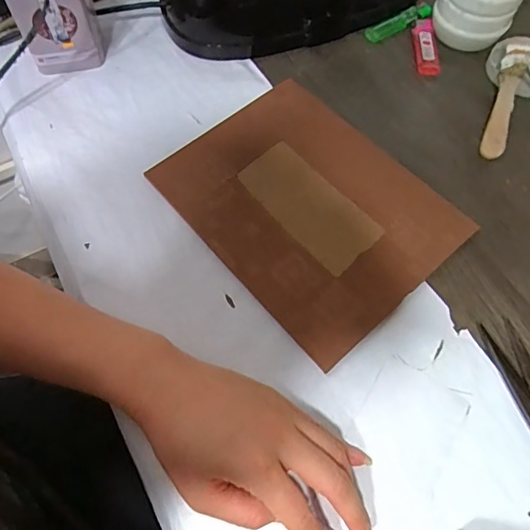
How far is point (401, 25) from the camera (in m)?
0.52
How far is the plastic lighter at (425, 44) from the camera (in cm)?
51.3
